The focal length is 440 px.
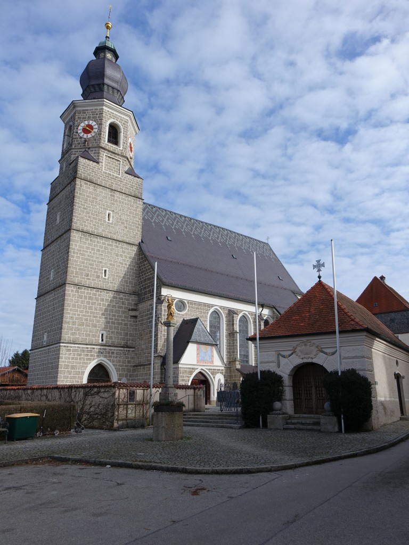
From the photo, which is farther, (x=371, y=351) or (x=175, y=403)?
(x=371, y=351)

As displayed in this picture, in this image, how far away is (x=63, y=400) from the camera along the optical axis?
1797 cm

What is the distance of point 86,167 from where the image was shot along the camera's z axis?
27141mm

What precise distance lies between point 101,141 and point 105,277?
29.1 ft

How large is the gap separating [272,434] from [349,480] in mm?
6518

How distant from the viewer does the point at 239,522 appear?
4930mm

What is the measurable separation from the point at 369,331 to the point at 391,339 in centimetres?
490

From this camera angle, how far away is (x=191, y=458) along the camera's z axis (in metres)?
9.20

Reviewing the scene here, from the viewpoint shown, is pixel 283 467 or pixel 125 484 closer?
pixel 125 484

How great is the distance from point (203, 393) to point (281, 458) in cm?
1130

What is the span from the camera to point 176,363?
79.8ft

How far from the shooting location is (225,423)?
16672mm

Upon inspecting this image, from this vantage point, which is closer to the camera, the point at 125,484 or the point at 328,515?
the point at 328,515

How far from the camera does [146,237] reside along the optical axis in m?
30.1

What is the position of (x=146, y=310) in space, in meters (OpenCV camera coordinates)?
(-3.46, 2.25, 26.58)

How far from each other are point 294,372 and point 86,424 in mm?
8069

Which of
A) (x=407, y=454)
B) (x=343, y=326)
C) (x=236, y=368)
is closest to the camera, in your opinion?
(x=407, y=454)

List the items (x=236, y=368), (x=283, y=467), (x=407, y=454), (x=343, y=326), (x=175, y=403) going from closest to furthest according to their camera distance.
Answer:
(x=283, y=467) < (x=407, y=454) < (x=175, y=403) < (x=343, y=326) < (x=236, y=368)

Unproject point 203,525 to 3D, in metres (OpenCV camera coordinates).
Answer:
(-0.01, 2.78, 4.87)

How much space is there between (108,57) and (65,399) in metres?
23.8

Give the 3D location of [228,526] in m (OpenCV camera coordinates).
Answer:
(0.26, 2.75, 4.80)

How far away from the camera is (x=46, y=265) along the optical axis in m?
27.8

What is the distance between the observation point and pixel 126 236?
2819cm
